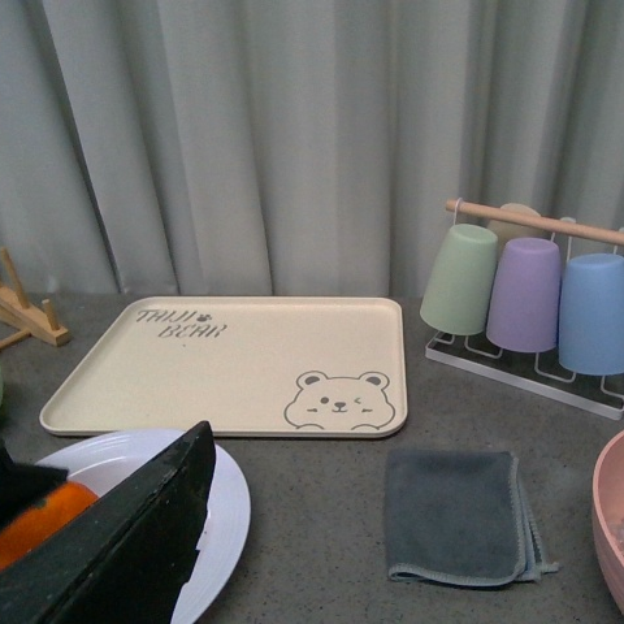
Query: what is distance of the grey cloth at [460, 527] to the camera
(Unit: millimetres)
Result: 422 mm
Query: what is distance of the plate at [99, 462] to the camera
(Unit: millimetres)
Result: 452 mm
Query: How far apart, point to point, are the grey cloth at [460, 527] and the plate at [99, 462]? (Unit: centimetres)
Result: 31.7 cm
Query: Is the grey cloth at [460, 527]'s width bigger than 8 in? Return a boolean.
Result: false
